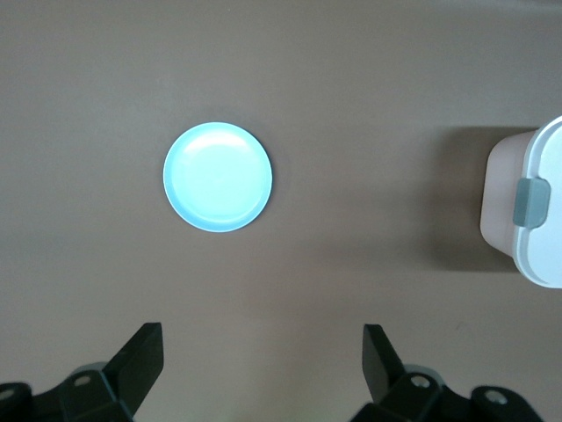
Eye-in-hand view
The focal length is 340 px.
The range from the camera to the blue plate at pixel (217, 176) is 59.0 cm.
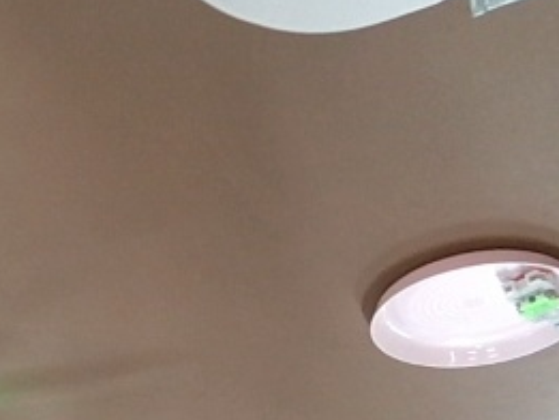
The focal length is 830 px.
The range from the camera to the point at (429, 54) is 51.8 cm.
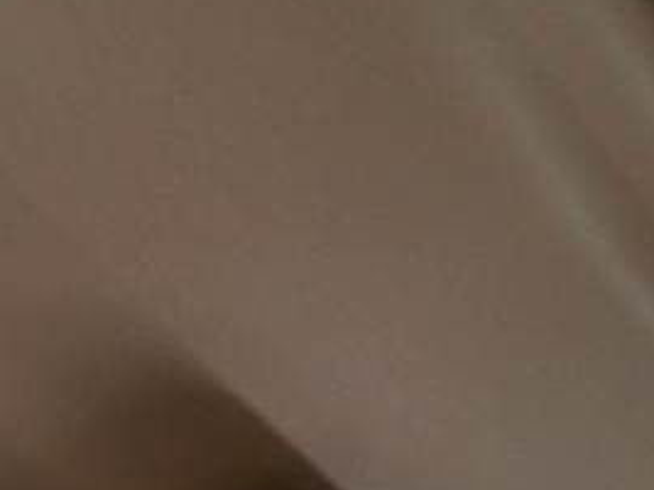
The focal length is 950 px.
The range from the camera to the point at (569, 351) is 53.7 cm.
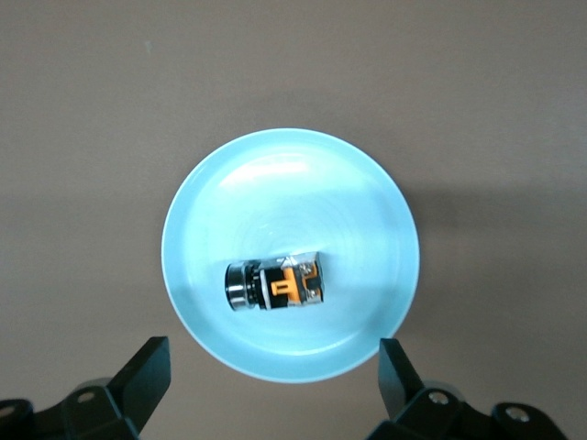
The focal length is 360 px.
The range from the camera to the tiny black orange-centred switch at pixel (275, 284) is 24.0 cm.
